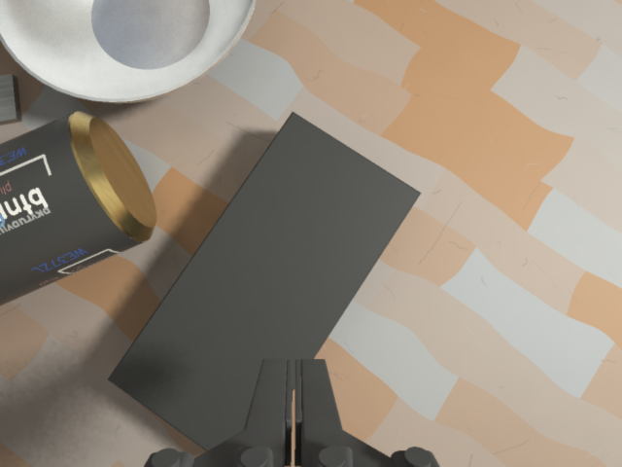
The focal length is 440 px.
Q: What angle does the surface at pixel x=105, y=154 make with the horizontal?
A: 90 deg.
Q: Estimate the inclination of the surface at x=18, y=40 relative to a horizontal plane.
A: 59 deg.
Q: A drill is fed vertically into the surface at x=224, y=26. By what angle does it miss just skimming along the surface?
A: 50 deg.
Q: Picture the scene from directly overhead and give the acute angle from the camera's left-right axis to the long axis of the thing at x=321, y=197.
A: 56 deg.
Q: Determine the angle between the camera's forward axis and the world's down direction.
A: 7 deg.
